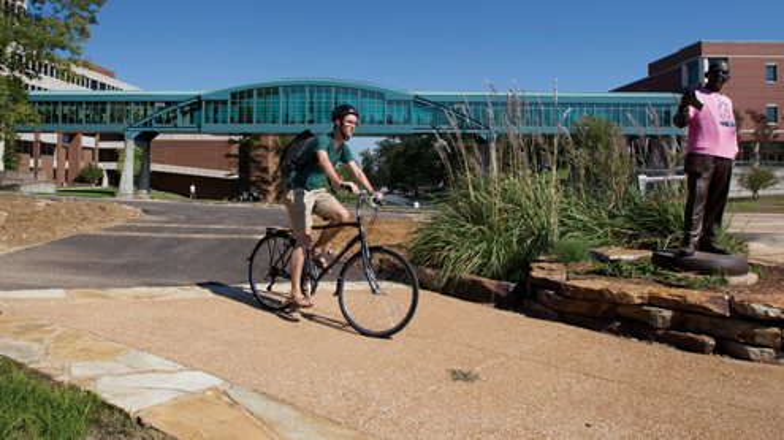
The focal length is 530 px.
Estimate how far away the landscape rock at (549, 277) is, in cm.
514.5
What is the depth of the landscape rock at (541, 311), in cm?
515.8
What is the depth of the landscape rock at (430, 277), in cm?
629.3
